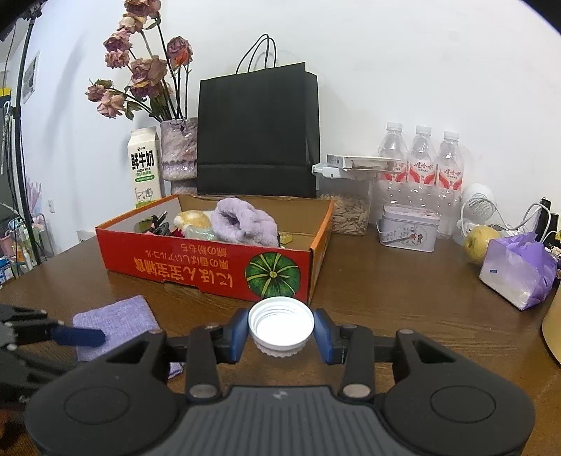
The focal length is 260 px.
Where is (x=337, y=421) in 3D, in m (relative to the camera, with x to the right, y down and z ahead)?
(0.012, 0.036, 0.046)

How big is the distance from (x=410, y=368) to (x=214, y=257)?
24.0 centimetres

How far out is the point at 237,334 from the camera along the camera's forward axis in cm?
10.6

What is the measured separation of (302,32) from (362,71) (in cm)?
17.4

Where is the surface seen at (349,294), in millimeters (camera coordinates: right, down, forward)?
(81, 50, 304)

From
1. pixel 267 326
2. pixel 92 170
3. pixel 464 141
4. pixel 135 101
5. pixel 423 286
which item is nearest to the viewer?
pixel 267 326

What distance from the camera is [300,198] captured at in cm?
45.5

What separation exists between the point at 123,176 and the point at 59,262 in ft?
1.743

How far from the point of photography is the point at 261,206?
18.92 inches

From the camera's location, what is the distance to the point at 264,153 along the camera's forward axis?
0.480 metres

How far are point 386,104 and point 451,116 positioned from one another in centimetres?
14.6

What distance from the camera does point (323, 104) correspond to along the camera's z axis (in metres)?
0.505

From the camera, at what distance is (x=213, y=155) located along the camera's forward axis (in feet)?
1.714

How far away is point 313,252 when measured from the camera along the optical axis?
0.248m

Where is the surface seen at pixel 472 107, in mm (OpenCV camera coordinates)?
(409, -311, 380)

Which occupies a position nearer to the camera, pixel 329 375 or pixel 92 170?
pixel 329 375

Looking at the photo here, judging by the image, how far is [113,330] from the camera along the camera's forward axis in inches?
8.77

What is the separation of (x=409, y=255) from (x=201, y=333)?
1.295 feet

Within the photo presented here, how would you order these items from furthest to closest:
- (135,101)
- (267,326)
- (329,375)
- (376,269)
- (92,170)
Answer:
1. (92,170)
2. (135,101)
3. (376,269)
4. (329,375)
5. (267,326)

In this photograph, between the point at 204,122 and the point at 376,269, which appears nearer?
the point at 376,269

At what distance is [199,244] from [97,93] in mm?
637

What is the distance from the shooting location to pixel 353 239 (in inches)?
18.27

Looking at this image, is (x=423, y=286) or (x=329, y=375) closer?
(x=329, y=375)
